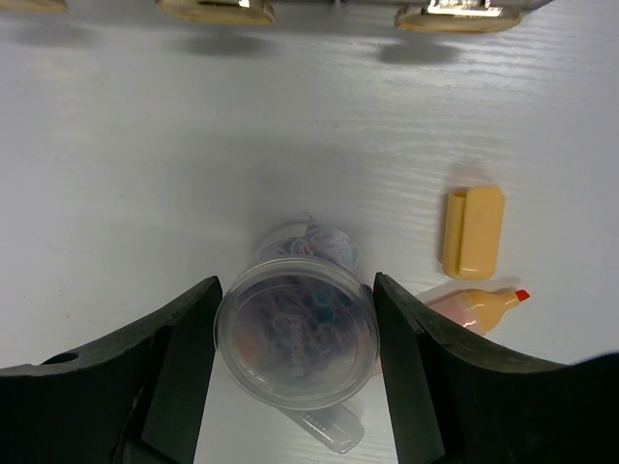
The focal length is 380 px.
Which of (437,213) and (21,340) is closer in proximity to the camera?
(437,213)

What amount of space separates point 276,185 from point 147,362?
115 millimetres

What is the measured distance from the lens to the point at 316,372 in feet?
0.45

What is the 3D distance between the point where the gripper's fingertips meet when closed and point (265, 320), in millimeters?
21

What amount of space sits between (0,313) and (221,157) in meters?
0.16

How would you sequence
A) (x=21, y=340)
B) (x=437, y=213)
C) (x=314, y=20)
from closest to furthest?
(x=314, y=20), (x=437, y=213), (x=21, y=340)

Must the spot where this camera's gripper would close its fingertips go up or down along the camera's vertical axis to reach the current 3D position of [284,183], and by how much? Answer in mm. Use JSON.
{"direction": "up", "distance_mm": 44}

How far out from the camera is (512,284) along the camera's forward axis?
0.624ft

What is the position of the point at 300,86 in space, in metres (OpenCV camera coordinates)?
(-0.005, -0.066, 0.170)

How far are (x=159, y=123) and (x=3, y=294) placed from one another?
5.29 inches

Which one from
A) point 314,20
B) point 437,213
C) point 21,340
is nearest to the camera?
point 314,20

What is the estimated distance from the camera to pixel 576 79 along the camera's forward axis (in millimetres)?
162

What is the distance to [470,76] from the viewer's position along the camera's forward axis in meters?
0.17

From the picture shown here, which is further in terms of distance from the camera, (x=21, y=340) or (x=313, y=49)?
(x=21, y=340)

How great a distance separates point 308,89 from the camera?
17.0 centimetres

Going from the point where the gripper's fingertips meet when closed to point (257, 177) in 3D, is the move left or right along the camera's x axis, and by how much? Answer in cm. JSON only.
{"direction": "left", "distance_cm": 2.0}

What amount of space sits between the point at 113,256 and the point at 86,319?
4.3 centimetres

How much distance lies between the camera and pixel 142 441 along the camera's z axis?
0.08 metres

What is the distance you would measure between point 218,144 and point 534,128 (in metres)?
0.14

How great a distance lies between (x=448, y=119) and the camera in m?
0.17

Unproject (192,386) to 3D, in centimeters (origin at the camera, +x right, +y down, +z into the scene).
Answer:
(-3.5, 4.4, 11.1)

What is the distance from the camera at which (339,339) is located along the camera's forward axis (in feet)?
0.44

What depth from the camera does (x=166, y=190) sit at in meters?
0.19

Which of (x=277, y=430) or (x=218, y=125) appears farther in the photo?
(x=277, y=430)

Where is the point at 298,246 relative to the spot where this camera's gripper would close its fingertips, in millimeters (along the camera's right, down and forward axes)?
(-1, -14, 27)

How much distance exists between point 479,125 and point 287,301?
0.12 m

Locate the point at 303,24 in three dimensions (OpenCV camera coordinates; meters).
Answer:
(-0.003, -0.090, 0.162)
